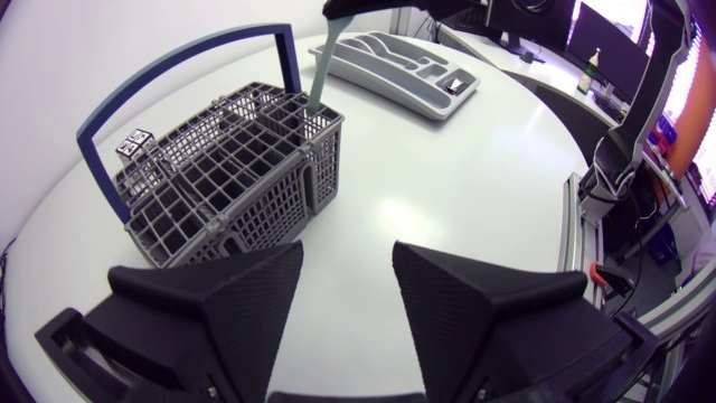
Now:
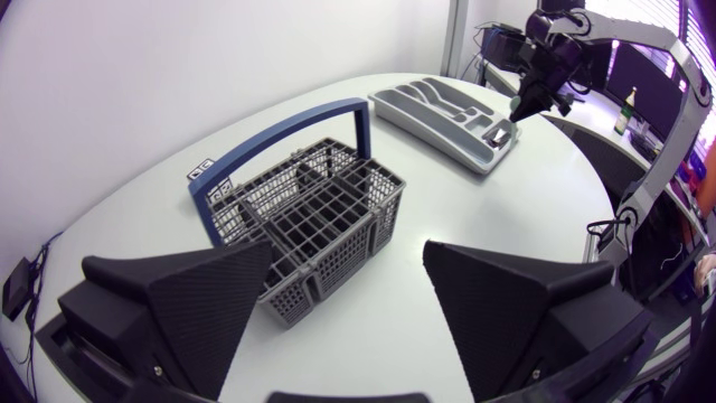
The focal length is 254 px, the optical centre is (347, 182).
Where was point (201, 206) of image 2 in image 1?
[90, 157]
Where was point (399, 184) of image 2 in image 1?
[336, 117]
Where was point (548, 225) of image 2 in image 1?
[519, 173]
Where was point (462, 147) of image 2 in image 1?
[416, 93]
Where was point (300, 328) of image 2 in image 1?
hidden
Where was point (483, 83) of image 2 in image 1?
[437, 42]
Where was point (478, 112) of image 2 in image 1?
[430, 61]
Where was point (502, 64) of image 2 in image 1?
[457, 24]
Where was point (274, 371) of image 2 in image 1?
hidden
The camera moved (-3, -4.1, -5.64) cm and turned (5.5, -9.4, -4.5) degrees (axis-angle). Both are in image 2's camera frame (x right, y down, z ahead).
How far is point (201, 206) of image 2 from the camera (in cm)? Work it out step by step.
Same point in image 1: (90, 157)
Lens distortion: too large to triangulate
Depth by eye ≈ 18.5 cm
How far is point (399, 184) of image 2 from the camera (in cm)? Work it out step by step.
Same point in image 1: (336, 117)
Lens distortion: small
With the camera's turn undone = (336, 117) rotated by (-5.5, 9.4, 4.5) degrees = (382, 143)
Parallax in y = 143 - 184 = -41 px
Pixels from centre = 143 - 182 = -39 px
Depth = (focal length · move down - pixels from centre · move ahead) / parallax = (254 · (-4.1) - (-39) · (-5.64)) / (-41) = (-1041.4 - 219.96) / (-41) = -1261.36 / (-41) = 30.8 cm
